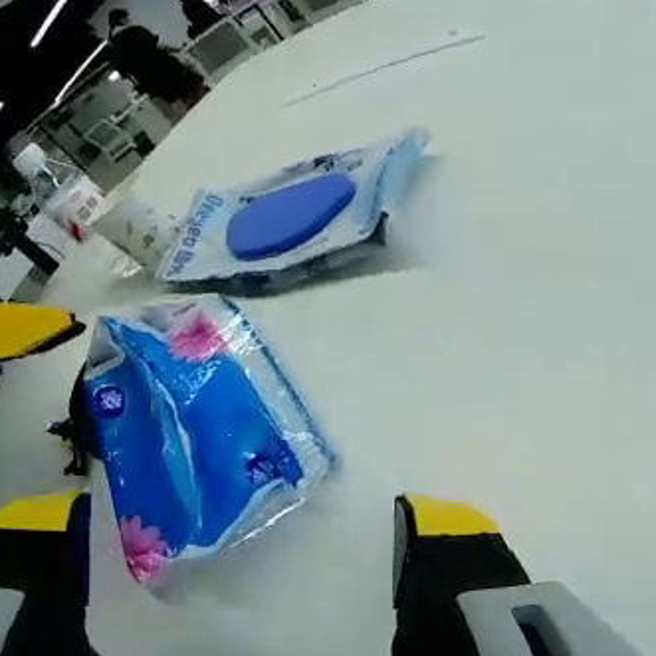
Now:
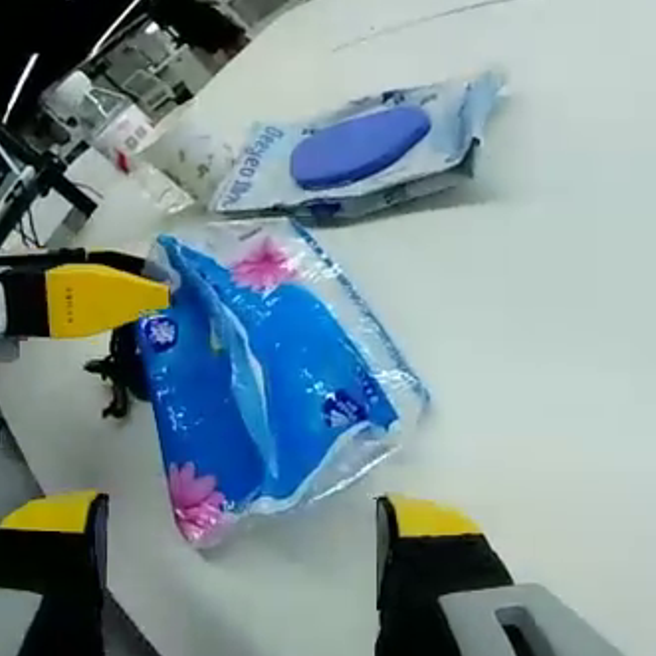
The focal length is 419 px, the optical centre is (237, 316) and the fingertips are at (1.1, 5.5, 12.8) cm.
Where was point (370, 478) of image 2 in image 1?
[278, 528]
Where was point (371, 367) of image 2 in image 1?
[283, 431]
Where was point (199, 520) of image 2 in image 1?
[147, 565]
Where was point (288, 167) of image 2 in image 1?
[225, 237]
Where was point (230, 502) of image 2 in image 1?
[173, 549]
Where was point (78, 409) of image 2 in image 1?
[42, 463]
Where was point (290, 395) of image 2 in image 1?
[216, 455]
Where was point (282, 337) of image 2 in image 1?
[209, 404]
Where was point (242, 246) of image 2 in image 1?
[178, 321]
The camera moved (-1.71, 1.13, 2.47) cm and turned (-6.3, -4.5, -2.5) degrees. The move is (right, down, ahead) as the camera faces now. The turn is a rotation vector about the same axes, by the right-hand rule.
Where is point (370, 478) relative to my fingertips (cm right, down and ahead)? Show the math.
Same point in image 1: (278, 528)
Lens distortion: too large to triangulate
Estimated depth ≈ 13.0 cm
Right of the camera ≈ 4.5 cm
Down from the camera ≈ 5.5 cm
Offset = (right, down, depth) − fingertips = (4.5, 5.5, 13.0) − (1.1, 5.5, 12.8) = (3.4, 0.0, 0.2) cm
Between the fingers? maybe
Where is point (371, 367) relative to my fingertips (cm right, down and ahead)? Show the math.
Same point in image 1: (283, 431)
Lens distortion: too large to triangulate
Estimated depth ≈ 13.9 cm
Right of the camera ≈ 4.6 cm
Down from the camera ≈ 1.8 cm
Offset = (right, down, depth) − fingertips = (4.6, 1.8, 13.9) − (1.1, 5.5, 12.8) = (3.5, -3.7, 1.1) cm
Between the fingers? no
